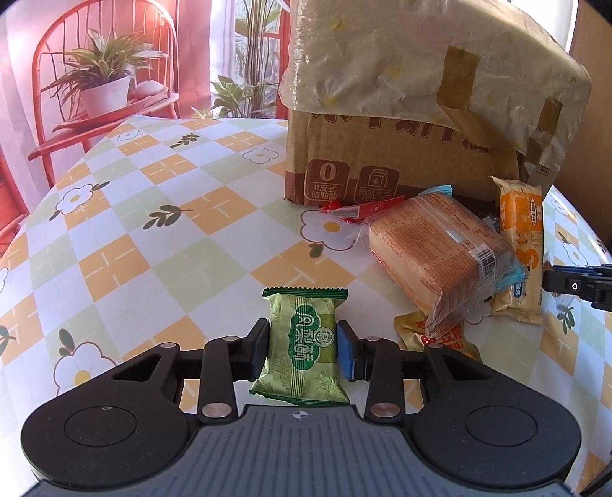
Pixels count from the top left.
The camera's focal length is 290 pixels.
Question: Length of the straight line joining pixel (182, 45) and pixel (286, 218) (millimeters)?
Answer: 715

Question: In three-dimensional space, how far apart are pixel (529, 179) and pixel (228, 80) (millimeters)?
Answer: 876

Question: How far is pixel (353, 323) to pixel (140, 385) (millimeters)?
Answer: 145

Question: What depth would a depth sensor at the camera report for pixel (542, 248) (millimeters)?
Answer: 177

Question: What's the camera's distance to pixel (286, 218) (millimeters)?
Answer: 252

Question: Determine whether pixel (529, 179) is positioned farther from the camera than pixel (182, 45).
Answer: No

Question: Pixel (353, 323) — depth (millimeters)?
Answer: 186

